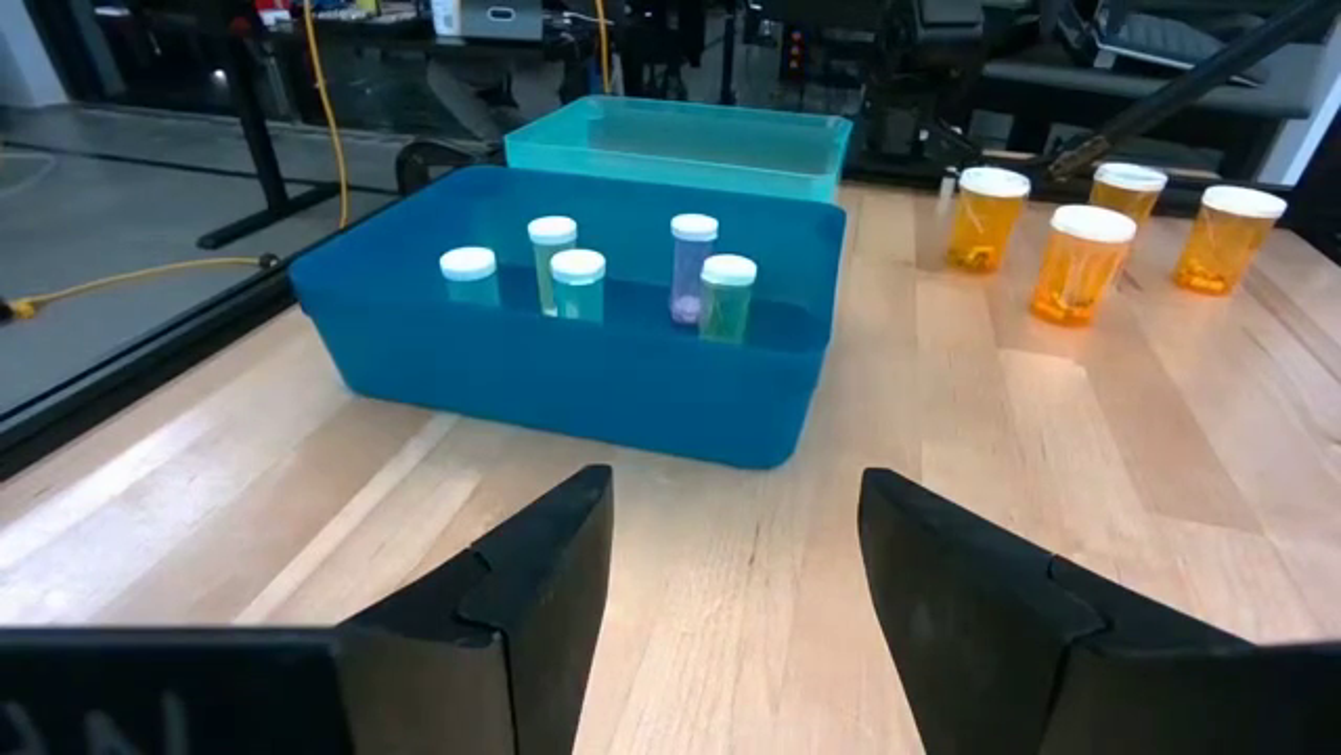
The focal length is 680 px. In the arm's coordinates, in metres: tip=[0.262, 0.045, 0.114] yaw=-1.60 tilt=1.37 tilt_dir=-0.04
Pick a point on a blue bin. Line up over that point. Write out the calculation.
Blue bin: pixel (589, 365)
Where the gripper would land: below the picture
Gap right in the picture ≈ -0.045 m
Gap up in the picture ≈ 0.176 m
Picture right, in the arm's axes = (cos(yaw), sin(yaw)) = (cos(-1.60), sin(-1.60)) = (-0.029, -1.000)
Picture up, in the arm's axes = (-sin(yaw), cos(yaw)) = (1.000, -0.029)
Move = gap right × picture right + gap up × picture up = -0.045 × (-0.029, -1.000) + 0.176 × (1.000, -0.029) = (0.177, 0.040) m
New position = tip + move = (0.262, 0.045) + (0.177, 0.040) = (0.439, 0.085) m
Distance to move = √(0.177² + 0.040²) = 0.181 m
Lined up to begin with (within 0.02 m)? 0.181 ≥ 0.02, so no
